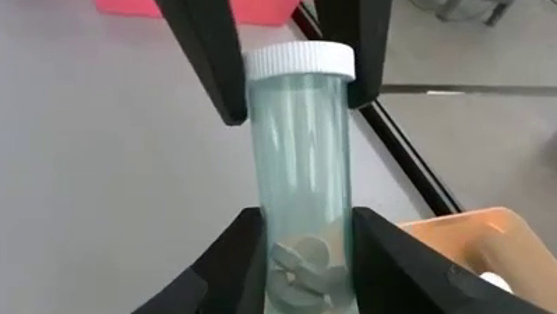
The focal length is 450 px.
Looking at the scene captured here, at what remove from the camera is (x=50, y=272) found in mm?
290

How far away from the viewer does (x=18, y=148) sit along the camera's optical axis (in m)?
0.345

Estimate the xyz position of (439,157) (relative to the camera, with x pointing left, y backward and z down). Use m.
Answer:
(-0.690, -1.957, 0.000)

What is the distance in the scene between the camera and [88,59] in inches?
17.24

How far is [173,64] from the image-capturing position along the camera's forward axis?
1.554 feet

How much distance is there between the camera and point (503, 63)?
2.811m

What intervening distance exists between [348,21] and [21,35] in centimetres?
42.4

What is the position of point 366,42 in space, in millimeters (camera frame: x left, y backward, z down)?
(-21, -107, -27)

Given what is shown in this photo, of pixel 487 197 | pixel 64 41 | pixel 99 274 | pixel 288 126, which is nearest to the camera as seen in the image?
pixel 288 126

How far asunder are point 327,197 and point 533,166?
236.8cm

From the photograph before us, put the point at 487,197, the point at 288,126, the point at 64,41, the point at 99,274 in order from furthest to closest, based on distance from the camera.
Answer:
the point at 487,197, the point at 64,41, the point at 99,274, the point at 288,126

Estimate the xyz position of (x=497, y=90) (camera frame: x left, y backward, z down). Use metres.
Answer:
(-1.239, -2.568, -0.379)

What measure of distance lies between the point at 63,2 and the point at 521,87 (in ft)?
9.100

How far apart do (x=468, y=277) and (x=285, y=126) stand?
4.5 centimetres

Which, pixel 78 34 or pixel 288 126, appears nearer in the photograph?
pixel 288 126

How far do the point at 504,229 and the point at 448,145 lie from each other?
1.766m

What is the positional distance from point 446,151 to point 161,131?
180.1 cm

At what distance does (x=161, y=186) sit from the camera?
363 mm

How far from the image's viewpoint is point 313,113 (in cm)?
9.6

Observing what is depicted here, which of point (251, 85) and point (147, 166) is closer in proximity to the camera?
point (251, 85)

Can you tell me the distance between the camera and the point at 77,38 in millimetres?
454

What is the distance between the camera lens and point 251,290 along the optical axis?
0.075 meters

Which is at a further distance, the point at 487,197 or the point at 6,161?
the point at 487,197
